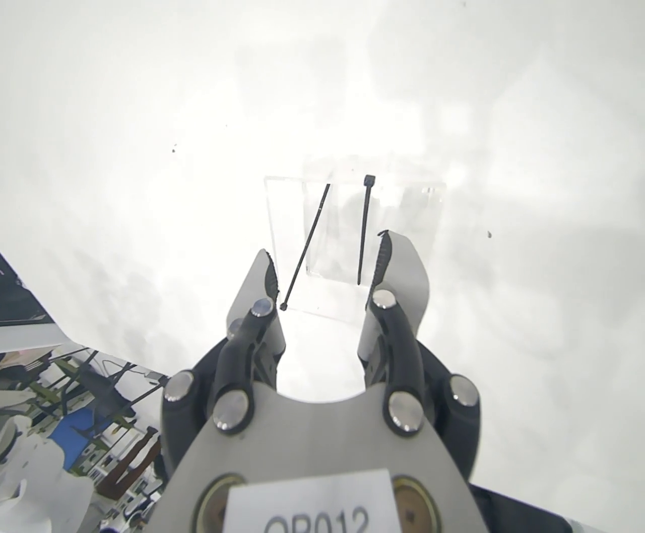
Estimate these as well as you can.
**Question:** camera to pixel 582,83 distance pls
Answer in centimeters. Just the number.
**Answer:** 9.9

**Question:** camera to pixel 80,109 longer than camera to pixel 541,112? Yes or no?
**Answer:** yes

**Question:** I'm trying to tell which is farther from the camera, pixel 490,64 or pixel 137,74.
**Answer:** pixel 137,74

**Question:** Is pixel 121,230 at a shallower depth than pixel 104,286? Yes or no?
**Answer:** yes

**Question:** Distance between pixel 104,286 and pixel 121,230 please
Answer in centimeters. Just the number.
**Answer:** 15.3

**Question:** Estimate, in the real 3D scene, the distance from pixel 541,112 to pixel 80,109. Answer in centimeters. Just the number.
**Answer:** 34.2

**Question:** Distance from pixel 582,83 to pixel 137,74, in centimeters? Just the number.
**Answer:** 26.8

